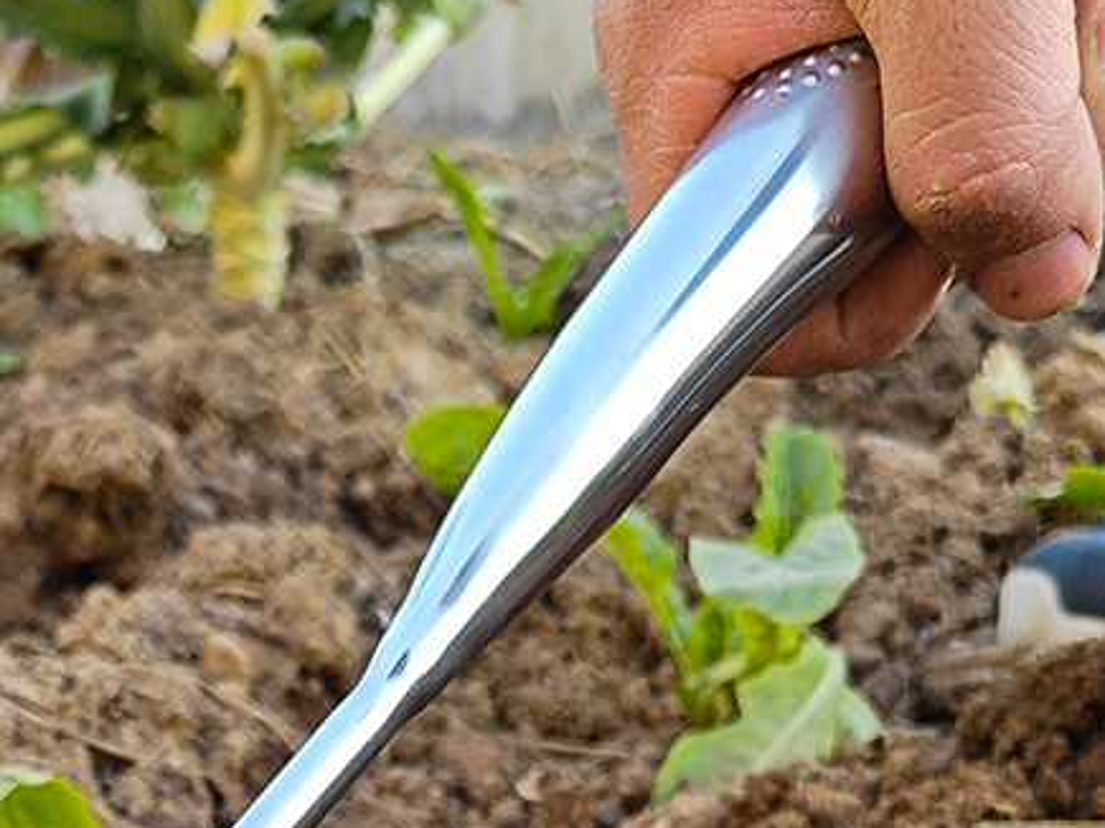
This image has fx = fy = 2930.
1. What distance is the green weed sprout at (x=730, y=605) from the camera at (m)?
approximately 0.541 meters
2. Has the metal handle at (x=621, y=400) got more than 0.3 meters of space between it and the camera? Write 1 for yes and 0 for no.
1
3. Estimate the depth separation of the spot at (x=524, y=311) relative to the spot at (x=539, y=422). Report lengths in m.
approximately 0.387 meters
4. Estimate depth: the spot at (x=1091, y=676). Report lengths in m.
approximately 0.499 meters
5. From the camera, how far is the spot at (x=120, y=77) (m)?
approximately 0.766 meters
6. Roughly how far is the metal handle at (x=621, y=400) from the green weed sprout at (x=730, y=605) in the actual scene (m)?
approximately 0.162 meters
